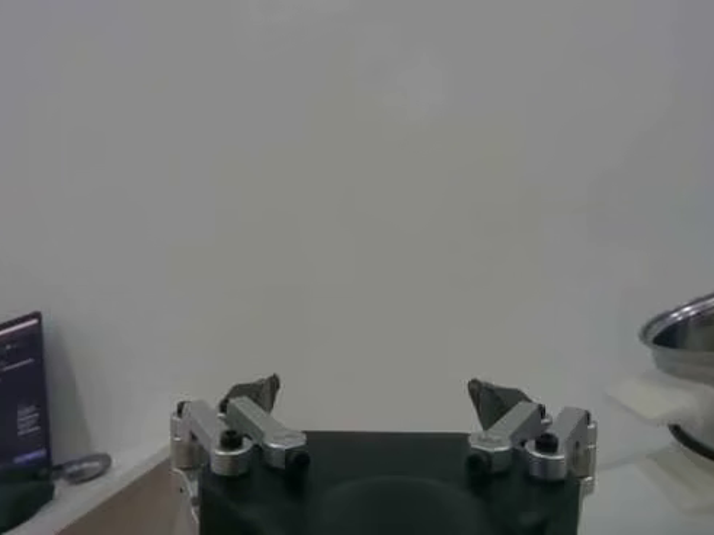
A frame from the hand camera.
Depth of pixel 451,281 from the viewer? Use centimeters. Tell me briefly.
From where the picture was taken, pixel 451,281 is about 69.9 cm away.
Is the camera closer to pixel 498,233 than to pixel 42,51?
Yes.
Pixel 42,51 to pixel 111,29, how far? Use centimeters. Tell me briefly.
The Euclidean distance from pixel 42,51 to pixel 111,29 measures 13.7 cm.
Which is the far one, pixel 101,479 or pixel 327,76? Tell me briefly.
Ranking pixel 101,479 and pixel 327,76 by depth, the farther comes out as pixel 327,76.
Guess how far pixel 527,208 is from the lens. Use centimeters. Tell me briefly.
The range from the camera to pixel 527,208 is 68.2 cm.
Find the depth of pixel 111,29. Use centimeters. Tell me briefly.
The distance from the camera to pixel 111,29 is 81.5 cm.
